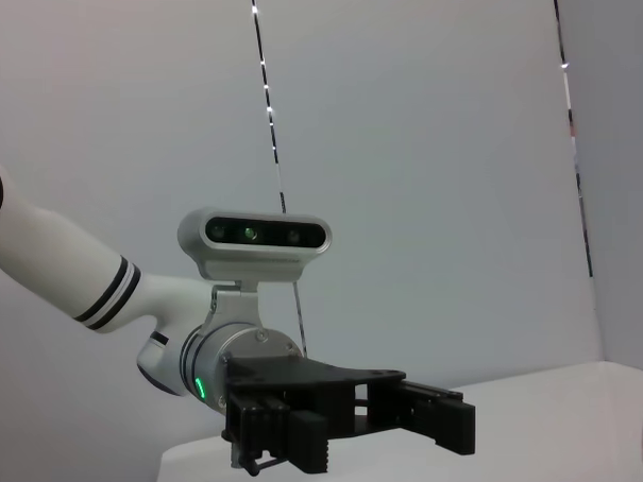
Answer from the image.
The spot at <129, 98> is at a depth of eighty-three centimetres.
The camera depth at the spot at <498, 366> is eighty-seven centimetres.
Looking through the camera, the spot at <588, 113> is about eighty-four centimetres away.
The distance between the lens and the spot at <17, 165> is eighty-two centimetres.
Along the camera's viewing axis, the spot at <159, 241> is eighty-four centimetres out.
The spot at <498, 366> lies at a distance from the spot at <159, 241> of about forty-eight centimetres.
The spot at <92, 89> lies at roughly eighty-three centimetres from the camera.
